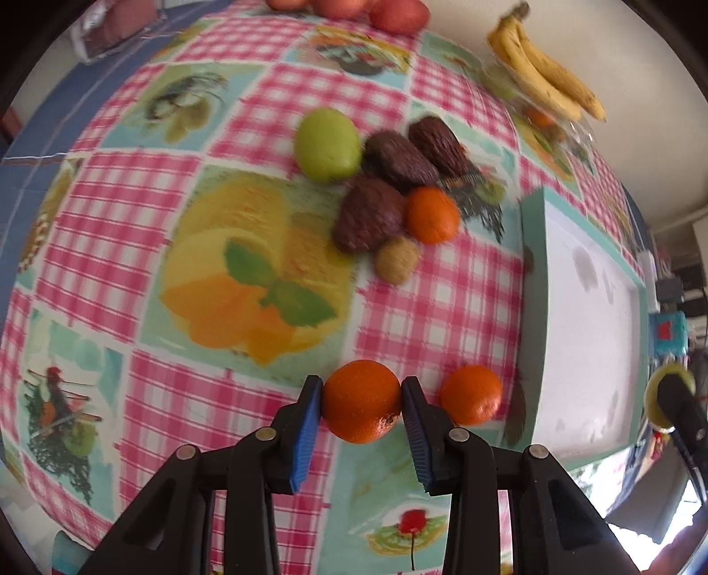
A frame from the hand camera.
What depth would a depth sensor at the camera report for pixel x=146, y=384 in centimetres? 10.9
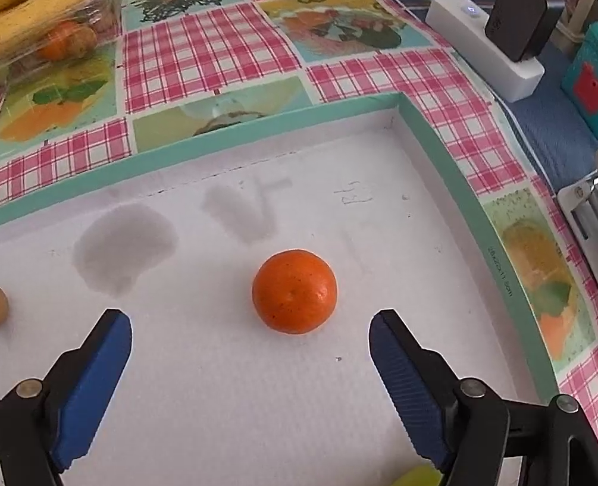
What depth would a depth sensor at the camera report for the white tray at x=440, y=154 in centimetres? 18.1
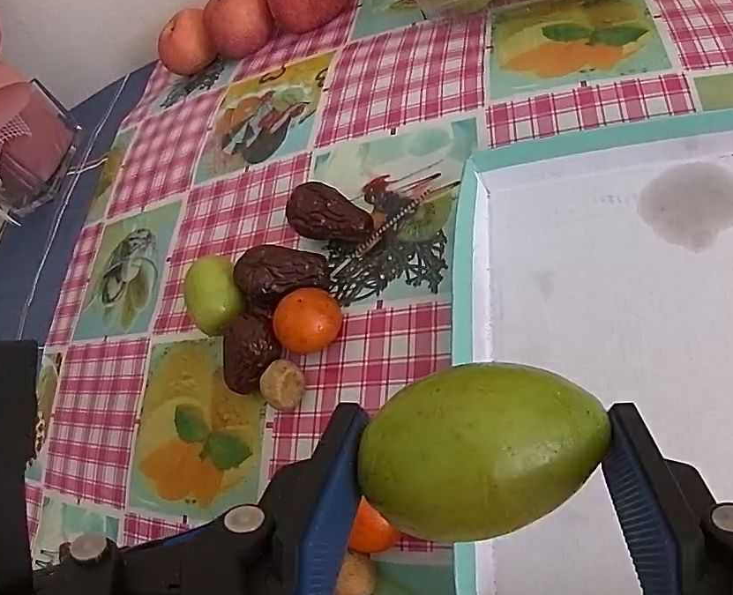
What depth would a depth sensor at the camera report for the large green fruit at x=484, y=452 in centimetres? 9.4
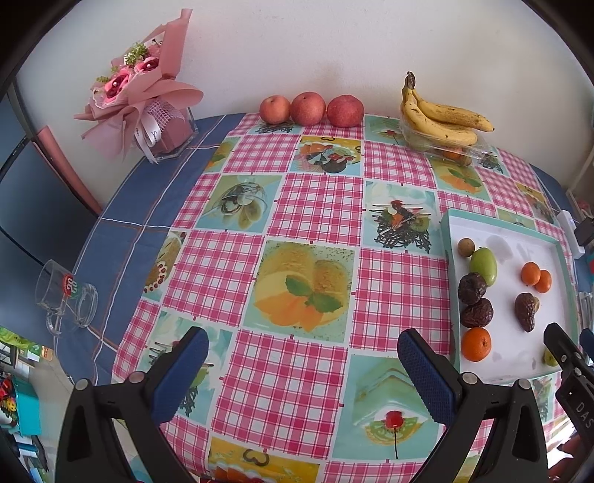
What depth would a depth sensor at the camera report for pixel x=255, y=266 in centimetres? 27.6
